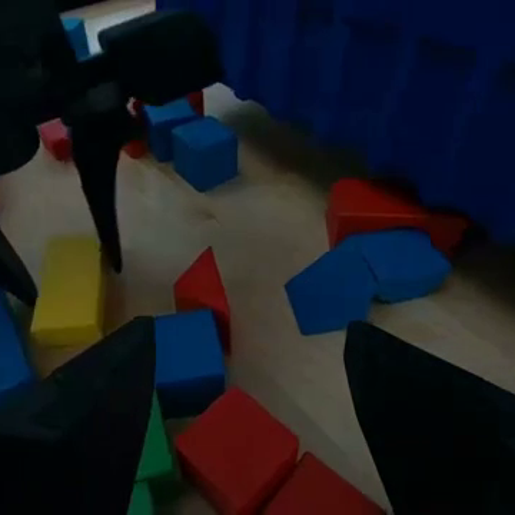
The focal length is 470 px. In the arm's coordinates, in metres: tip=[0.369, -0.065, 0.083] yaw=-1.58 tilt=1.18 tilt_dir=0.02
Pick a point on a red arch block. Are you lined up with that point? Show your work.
Red arch block: pixel (199, 292)
Spot straight below the gripper: (252, 446)
Gap right in the image ≈ -0.017 m
Gap up in the image ≈ 0.064 m
Image right, in the arm's axes = (cos(yaw), sin(yaw)) = (cos(-1.58), sin(-1.58)) = (-0.009, -1.000)
Image up, in the arm's axes = (-sin(yaw), cos(yaw)) = (1.000, -0.009)
Move = gap right × image right + gap up × image up = -0.017 × (-0.009, -1.000) + 0.064 × (1.000, -0.009) = (0.064, 0.016) m
Target = tip + move = (0.369, -0.065) + (0.064, 0.016) = (0.433, -0.049) m
Distance to move = √(0.064² + 0.016²) = 0.066 m
Lined up (within 0.02 m)? 0.066 ≥ 0.02, so no
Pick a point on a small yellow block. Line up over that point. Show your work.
Small yellow block: pixel (66, 324)
Spot straight below the gripper: (252, 446)
Gap right in the image ≈ -0.076 m
Gap up in the image ≈ 0.061 m
Image right, in the arm's axes = (cos(yaw), sin(yaw)) = (cos(-1.58), sin(-1.58)) = (-0.009, -1.000)
Image up, in the arm's axes = (-sin(yaw), cos(yaw)) = (1.000, -0.009)
Move = gap right × image right + gap up × image up = -0.076 × (-0.009, -1.000) + 0.061 × (1.000, -0.009) = (0.062, 0.075) m
Target = tip + move = (0.369, -0.065) + (0.062, 0.075) = (0.431, 0.010) m
Distance to move = √(0.062² + 0.075²) = 0.097 m
Lined up before the move (within 0.02 m)? 0.097 ≥ 0.02, so no
